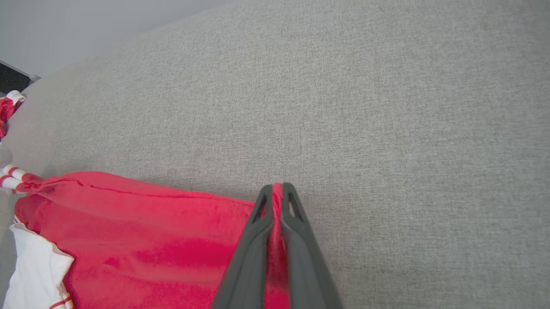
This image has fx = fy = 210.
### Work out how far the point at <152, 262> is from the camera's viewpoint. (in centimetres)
About 17.4 centimeters

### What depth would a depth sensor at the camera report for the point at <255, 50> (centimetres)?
About 23.6 centimeters

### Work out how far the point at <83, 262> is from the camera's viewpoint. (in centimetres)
About 20.2 centimeters

